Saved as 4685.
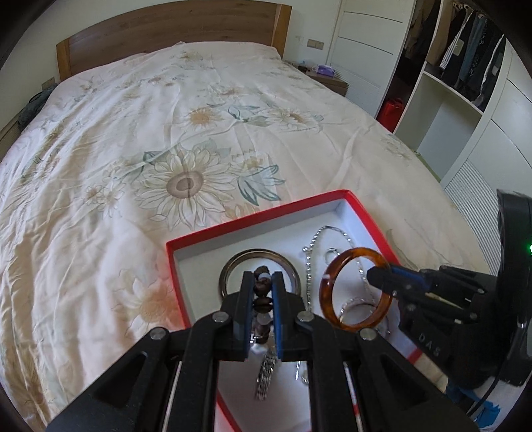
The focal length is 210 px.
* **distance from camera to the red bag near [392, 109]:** 109.7 cm
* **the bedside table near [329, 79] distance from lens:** 124.6 cm
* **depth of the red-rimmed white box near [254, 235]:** 21.0 cm
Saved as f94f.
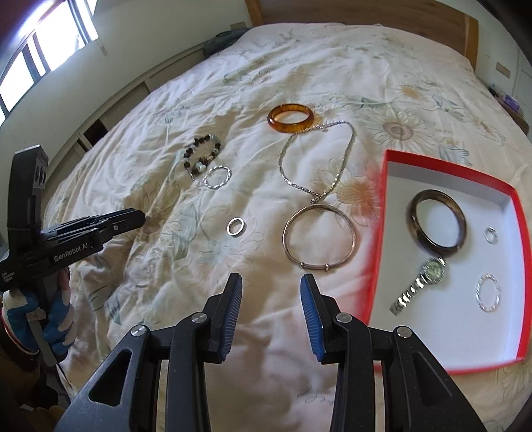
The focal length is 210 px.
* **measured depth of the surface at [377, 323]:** 14.2 cm
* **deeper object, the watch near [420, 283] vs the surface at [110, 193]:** The surface at [110, 193]
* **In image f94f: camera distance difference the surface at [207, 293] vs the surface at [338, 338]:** 11.6 cm
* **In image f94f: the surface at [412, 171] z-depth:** 18.6 cm
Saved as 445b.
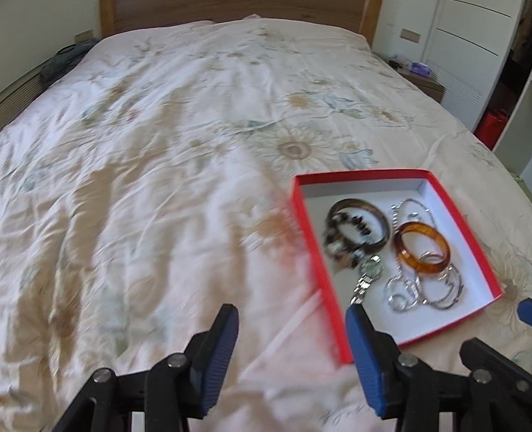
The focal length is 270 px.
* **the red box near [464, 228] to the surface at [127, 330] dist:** 39.5 cm
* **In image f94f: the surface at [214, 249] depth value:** 21.3 cm
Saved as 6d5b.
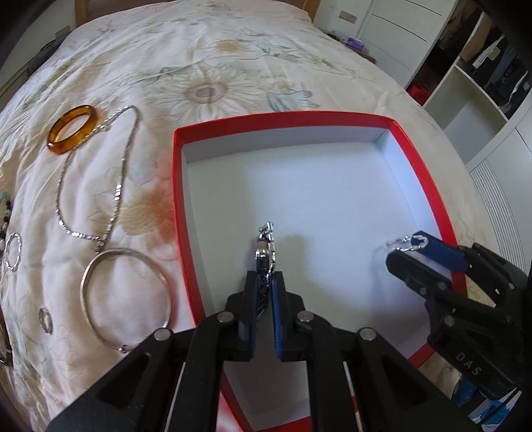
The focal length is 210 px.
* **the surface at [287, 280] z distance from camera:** 12.5 cm
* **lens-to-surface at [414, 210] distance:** 16.4 cm
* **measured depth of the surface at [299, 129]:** 15.1 cm
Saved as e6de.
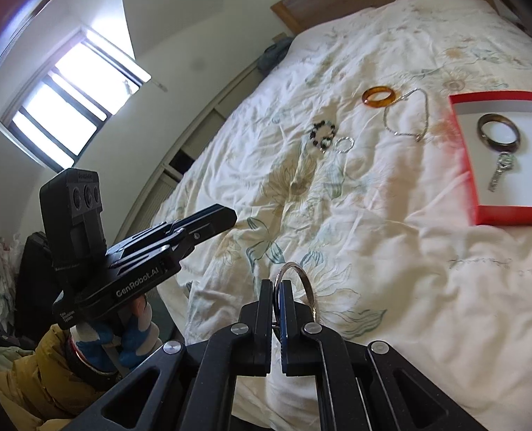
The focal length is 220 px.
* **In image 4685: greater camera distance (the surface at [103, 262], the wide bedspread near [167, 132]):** The wide bedspread near [167, 132]
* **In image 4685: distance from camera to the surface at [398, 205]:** 27.4 cm
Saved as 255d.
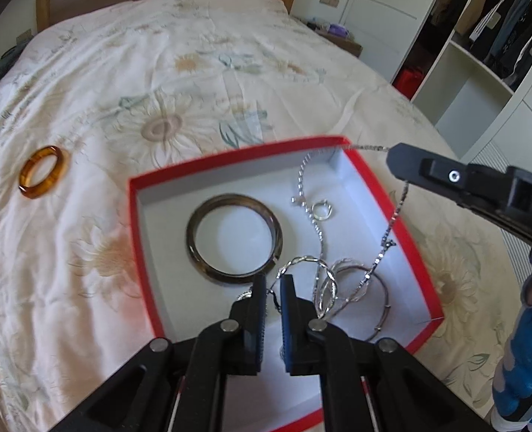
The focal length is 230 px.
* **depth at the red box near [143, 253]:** 14.4 cm
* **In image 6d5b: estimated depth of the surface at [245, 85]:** 20.2 cm
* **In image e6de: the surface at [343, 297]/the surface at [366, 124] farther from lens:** The surface at [366, 124]
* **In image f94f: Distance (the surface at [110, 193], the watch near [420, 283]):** 48.4 cm
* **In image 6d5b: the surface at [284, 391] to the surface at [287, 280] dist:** 7.6 cm
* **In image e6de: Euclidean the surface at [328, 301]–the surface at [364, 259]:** 5.8 cm
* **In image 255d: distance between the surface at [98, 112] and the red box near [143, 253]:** 23.8 cm
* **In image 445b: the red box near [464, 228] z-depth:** 26.3 cm
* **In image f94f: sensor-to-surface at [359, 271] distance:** 16.9 cm
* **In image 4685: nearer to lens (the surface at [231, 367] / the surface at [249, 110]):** The surface at [231, 367]
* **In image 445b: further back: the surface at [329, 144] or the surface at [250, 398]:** The surface at [329, 144]
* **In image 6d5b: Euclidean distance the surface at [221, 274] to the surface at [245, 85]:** 21.2 cm
